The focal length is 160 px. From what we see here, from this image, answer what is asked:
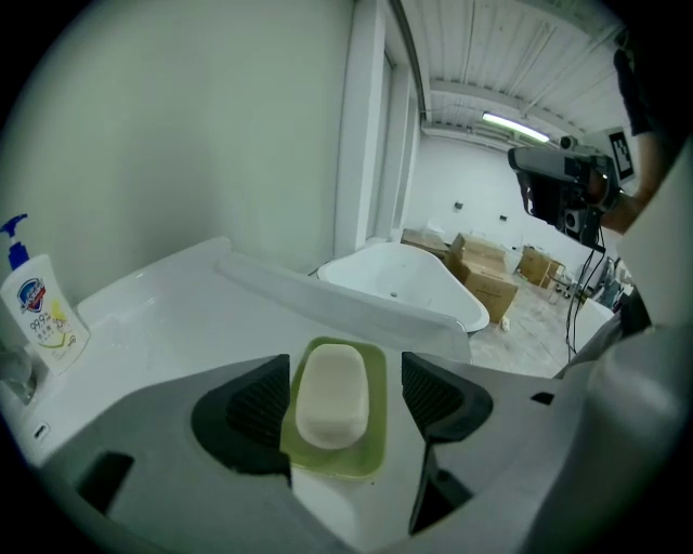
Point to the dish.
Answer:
(374,460)

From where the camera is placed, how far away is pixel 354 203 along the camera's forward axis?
40.11 inches

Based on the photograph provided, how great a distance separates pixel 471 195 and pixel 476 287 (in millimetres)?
3218

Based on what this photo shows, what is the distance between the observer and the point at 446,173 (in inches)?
122.69

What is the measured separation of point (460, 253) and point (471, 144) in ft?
11.211

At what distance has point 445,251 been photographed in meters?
1.463

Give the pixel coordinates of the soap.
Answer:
(332, 396)

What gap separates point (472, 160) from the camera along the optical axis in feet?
9.051

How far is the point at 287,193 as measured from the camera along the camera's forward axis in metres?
0.650

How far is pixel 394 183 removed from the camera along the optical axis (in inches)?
67.43

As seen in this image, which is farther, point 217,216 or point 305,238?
point 305,238

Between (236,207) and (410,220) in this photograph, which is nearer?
(236,207)

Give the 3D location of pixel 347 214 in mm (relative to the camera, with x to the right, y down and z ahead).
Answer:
(6, -409, 1063)

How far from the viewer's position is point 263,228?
1.967ft

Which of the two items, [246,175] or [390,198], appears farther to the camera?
[390,198]

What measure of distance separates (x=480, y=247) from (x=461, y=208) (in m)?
2.577

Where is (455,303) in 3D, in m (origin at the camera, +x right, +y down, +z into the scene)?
(0.554, 0.145, 0.733)

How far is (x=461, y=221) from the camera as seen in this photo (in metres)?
3.396

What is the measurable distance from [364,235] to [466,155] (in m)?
3.926
